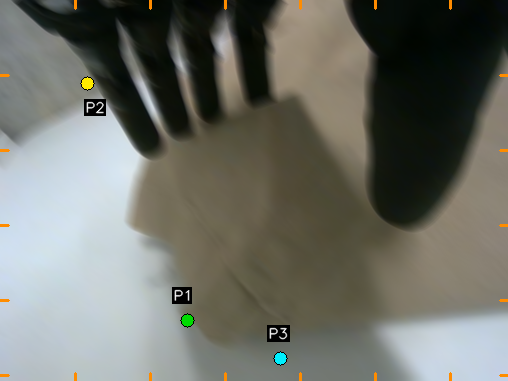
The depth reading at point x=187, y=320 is 17.5cm.
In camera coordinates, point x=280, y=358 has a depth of 14.7cm.
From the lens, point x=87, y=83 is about 62.9cm away.
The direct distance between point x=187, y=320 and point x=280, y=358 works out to 5.8cm.
